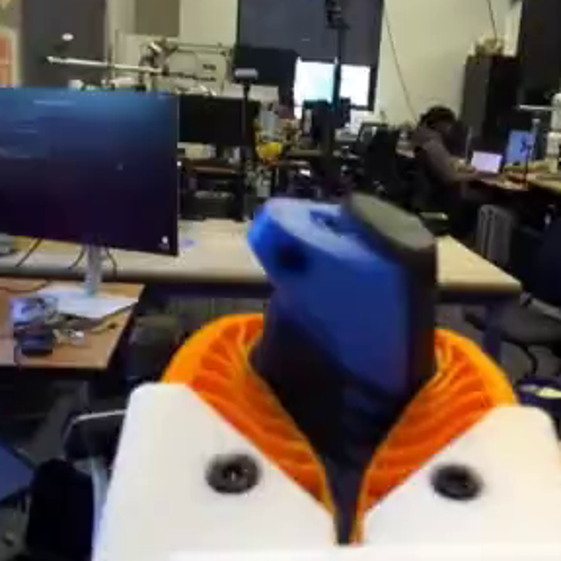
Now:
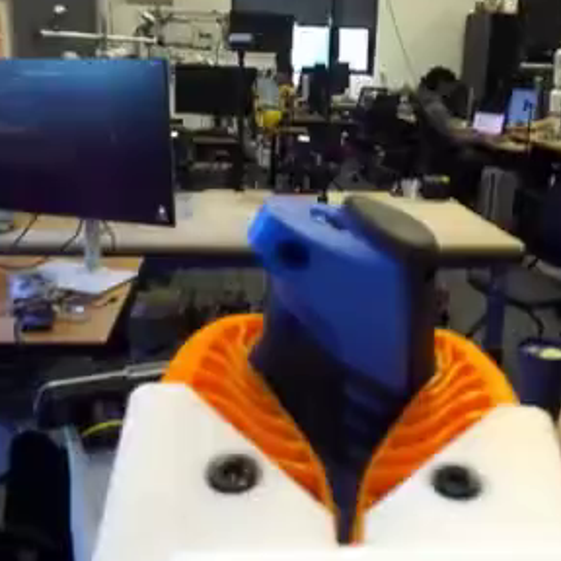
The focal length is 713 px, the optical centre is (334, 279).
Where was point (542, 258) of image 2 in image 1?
[537, 296]
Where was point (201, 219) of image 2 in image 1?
[202, 248]
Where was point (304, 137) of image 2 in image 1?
[305, 170]
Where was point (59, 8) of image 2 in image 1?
[67, 36]
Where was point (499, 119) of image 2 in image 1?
[497, 159]
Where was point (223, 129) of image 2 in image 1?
[223, 159]
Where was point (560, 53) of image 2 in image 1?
[557, 97]
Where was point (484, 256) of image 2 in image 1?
[480, 292]
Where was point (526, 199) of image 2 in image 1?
[523, 237]
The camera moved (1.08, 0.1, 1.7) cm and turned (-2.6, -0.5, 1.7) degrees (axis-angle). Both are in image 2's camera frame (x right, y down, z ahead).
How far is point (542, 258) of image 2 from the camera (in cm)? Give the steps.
Same point in image 1: (537, 296)
Lens distortion: small
With the camera's turn undone = (537, 296) rotated by (2.6, 0.5, -1.7) degrees = (544, 258)
Parallax in x = 544 − 542 = 2 px, too small to triangulate
Estimated depth ≈ 274.5 cm
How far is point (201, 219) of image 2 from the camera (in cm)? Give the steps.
Same point in image 1: (202, 248)
Lens distortion: small
With the camera's turn undone = (202, 248) rotated by (2.6, 0.5, -1.7) degrees = (207, 219)
Parallax in x = 207 − 201 = 6 px, too small to triangulate
Estimated depth ≈ 201.0 cm
